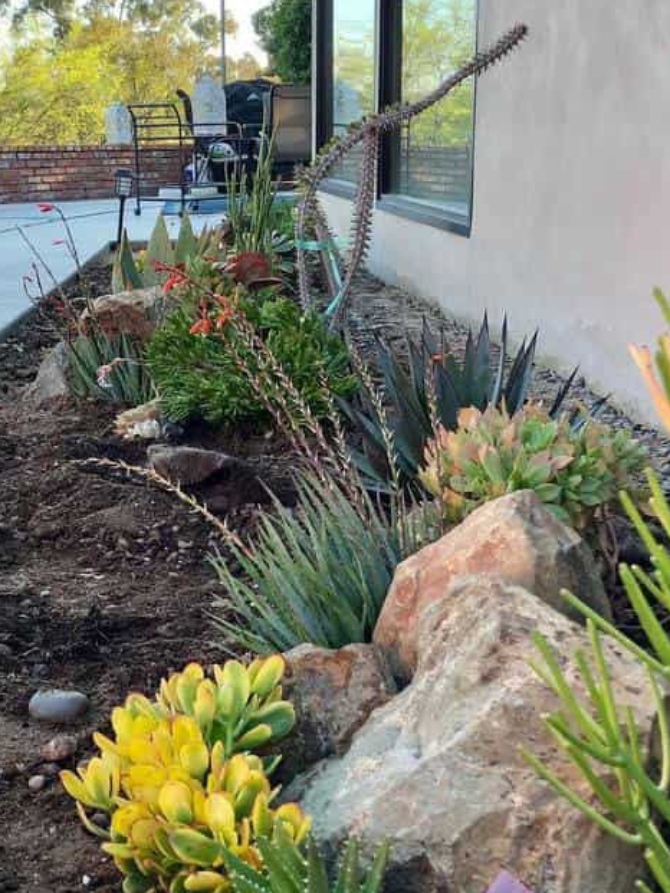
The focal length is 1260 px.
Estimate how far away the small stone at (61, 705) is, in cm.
237.5
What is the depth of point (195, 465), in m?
3.63
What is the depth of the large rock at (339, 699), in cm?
200.2
